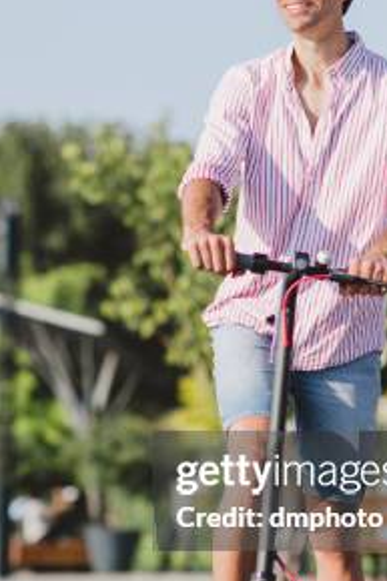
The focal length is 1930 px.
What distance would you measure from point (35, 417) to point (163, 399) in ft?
11.9

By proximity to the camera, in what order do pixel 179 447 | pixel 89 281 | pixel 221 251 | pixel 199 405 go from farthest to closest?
pixel 89 281, pixel 199 405, pixel 179 447, pixel 221 251

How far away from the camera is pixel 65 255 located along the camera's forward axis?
49.7 meters

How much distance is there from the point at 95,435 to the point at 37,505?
6.68 m

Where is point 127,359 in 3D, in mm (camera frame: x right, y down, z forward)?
(-1531, 1601, 44656)

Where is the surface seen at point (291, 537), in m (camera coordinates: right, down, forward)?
(0.27, 0.67, 5.22)

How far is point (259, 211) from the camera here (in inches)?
208

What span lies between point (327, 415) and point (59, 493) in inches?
1576

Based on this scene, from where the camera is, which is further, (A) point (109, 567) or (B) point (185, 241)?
(A) point (109, 567)

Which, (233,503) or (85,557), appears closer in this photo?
(233,503)

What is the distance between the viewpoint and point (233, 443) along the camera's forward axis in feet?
16.6

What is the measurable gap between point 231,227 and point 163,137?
344 centimetres

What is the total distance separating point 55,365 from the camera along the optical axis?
142ft

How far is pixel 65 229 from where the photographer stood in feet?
164

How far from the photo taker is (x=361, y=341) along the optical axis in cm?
514

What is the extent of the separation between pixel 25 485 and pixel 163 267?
26.8m

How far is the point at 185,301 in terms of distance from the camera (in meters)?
18.0

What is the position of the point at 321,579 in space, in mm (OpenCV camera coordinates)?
(345, 779, 5174)

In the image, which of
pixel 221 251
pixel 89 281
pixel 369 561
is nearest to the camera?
pixel 221 251

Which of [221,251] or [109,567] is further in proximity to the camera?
[109,567]

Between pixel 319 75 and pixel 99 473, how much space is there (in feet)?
108

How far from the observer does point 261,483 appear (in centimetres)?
499

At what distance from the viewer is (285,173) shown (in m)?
5.24
